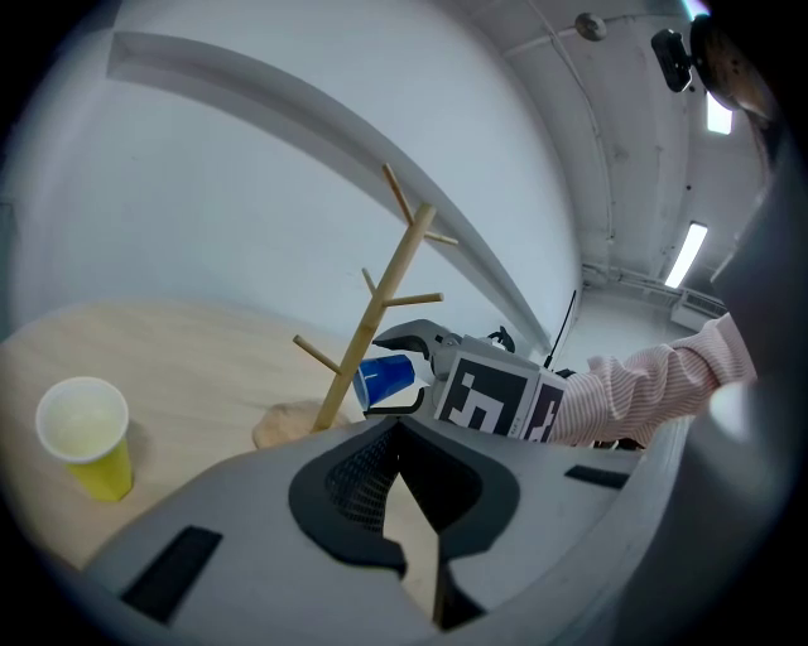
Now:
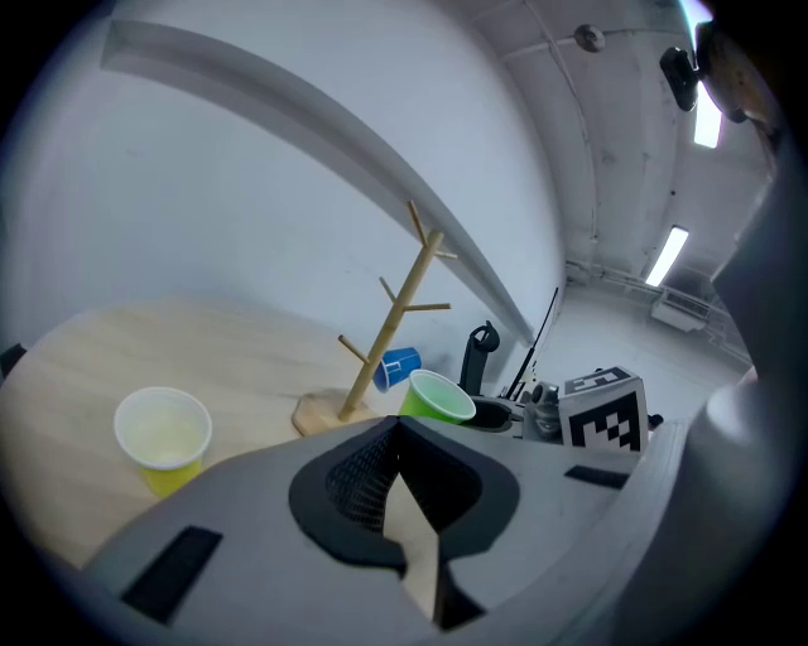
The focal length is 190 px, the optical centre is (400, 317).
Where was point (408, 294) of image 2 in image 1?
[390, 286]
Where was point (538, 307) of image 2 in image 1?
[555, 312]
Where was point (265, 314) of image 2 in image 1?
[260, 317]
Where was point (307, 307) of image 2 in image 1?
[306, 310]
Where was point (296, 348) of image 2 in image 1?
[283, 353]
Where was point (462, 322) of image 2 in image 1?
[473, 328]
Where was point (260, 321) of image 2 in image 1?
[252, 323]
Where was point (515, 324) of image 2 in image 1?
[531, 331]
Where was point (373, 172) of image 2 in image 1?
[374, 169]
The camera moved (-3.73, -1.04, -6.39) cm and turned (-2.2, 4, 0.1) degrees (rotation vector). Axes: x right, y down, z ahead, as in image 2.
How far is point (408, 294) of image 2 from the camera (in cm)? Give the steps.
Match in image 1: (390, 286)
Lens distortion: small
With the camera's turn undone = (390, 286) rotated by (2.2, -4, -0.1) degrees = (376, 278)
Shift in x = 376 − 408 = -32 px
Pixels from centre = 376 − 400 = -24 px
Depth = (focal length × move right − pixels from centre × move ahead) ÷ shift = (190 × (-3.73) − (-24) × (-6.39)) ÷ (-32) = (-708.7 − 153.36) ÷ (-32) = -862.06 ÷ (-32) = 26.9 cm
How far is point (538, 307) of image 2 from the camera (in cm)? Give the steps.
Match in image 1: (555, 312)
Lens distortion: too large to triangulate
Estimated depth ≈ 216.8 cm
